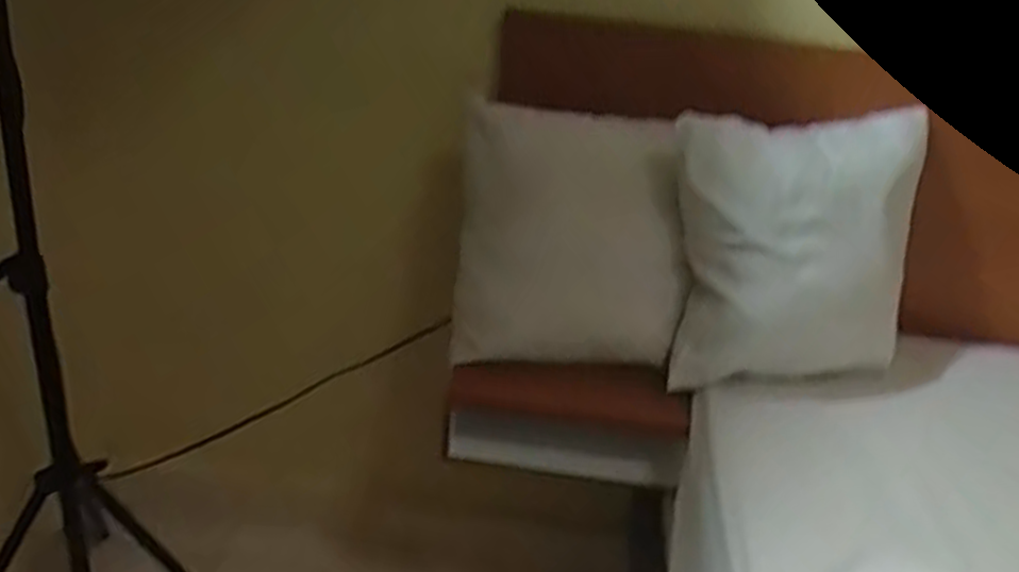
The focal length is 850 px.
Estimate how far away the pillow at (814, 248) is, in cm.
102.6
